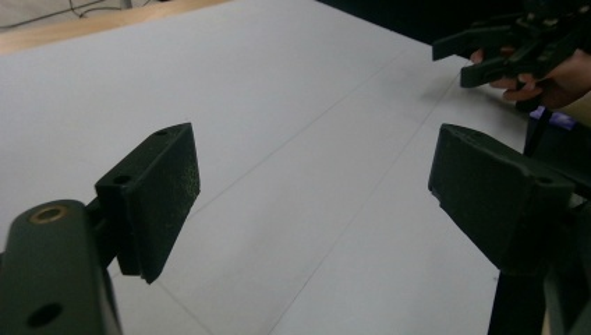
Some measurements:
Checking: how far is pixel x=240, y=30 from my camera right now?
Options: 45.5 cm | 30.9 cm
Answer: 45.5 cm
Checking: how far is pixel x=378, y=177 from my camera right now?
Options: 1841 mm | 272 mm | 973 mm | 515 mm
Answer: 272 mm
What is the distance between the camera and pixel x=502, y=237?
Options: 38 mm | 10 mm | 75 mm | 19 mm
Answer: 75 mm
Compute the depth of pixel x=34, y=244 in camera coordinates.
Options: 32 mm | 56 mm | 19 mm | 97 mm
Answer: 56 mm
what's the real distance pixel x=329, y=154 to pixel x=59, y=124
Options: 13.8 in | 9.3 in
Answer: 9.3 in
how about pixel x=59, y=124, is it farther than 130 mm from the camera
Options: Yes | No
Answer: Yes
